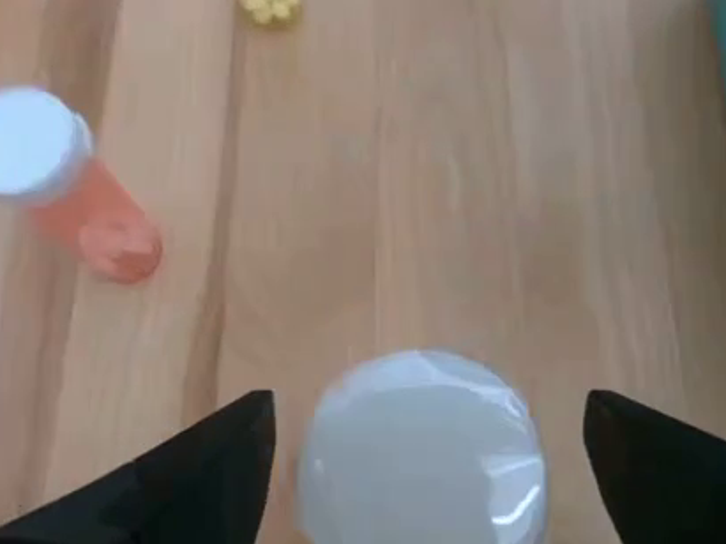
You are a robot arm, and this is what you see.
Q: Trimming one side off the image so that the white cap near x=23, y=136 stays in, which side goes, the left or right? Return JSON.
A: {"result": "right"}
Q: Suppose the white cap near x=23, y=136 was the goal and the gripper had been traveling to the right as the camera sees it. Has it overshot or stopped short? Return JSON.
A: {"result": "overshot"}
